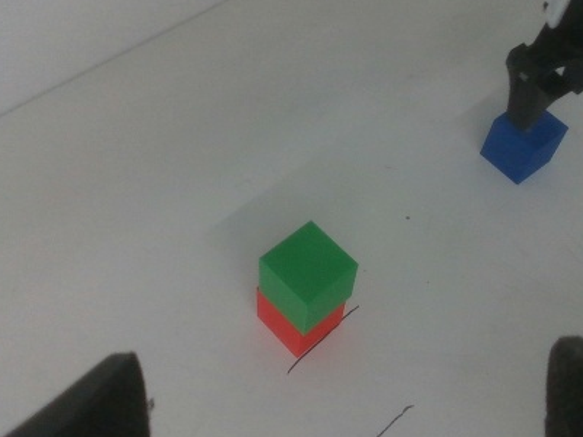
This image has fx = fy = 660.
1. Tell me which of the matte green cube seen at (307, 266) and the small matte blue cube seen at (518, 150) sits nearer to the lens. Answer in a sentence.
From the camera's viewpoint, the closer of the matte green cube seen at (307, 266) and the small matte blue cube seen at (518, 150) is the matte green cube.
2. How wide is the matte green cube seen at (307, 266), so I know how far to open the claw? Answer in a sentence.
From the image, the width of the matte green cube seen at (307, 266) is estimated at 65 mm.
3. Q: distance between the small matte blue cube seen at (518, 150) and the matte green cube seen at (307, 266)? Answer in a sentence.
The estimated distance from the matte green cube seen at (307, 266) to the small matte blue cube seen at (518, 150) is 270 mm.
